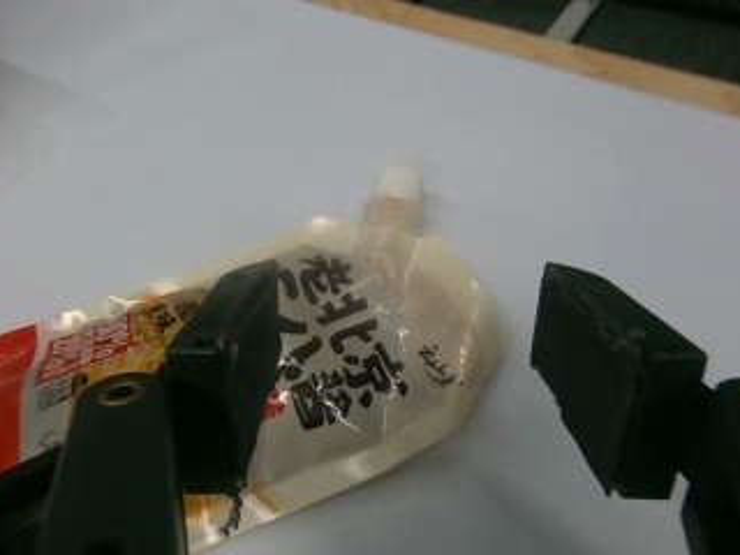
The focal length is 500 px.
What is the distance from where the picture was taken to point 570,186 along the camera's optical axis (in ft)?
0.67

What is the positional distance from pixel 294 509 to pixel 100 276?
0.12m

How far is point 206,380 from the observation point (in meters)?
0.07

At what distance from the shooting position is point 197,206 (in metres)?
0.21

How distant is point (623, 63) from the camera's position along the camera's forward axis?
0.28 metres

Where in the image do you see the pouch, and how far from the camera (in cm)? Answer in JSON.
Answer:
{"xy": [366, 336], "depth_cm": 15.8}

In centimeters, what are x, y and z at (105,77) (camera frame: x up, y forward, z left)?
(10.7, 26.3, 14.2)

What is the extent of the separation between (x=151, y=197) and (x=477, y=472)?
16.7 centimetres

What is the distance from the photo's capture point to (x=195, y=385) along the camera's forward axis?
7.1 centimetres

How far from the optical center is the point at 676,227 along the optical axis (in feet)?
0.62

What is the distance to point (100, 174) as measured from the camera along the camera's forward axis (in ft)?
0.73

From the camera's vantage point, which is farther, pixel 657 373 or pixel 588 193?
pixel 588 193

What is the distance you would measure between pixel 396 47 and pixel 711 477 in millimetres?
251

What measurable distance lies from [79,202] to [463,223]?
0.533 feet

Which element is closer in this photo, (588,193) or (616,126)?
(588,193)

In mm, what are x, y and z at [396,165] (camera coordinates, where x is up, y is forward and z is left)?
(48, 216, -11)

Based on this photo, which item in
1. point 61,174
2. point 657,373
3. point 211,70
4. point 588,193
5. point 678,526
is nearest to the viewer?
point 657,373

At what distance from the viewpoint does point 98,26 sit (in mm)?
294
